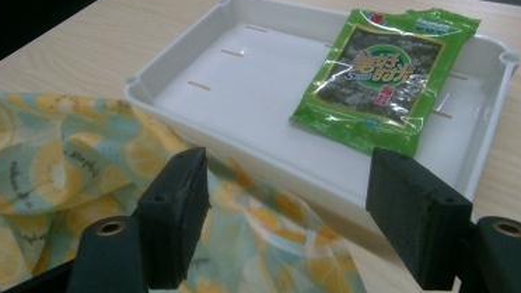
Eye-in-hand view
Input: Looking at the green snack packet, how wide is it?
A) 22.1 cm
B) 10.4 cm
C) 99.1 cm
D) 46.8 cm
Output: B
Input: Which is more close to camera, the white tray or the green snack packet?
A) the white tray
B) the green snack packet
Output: B
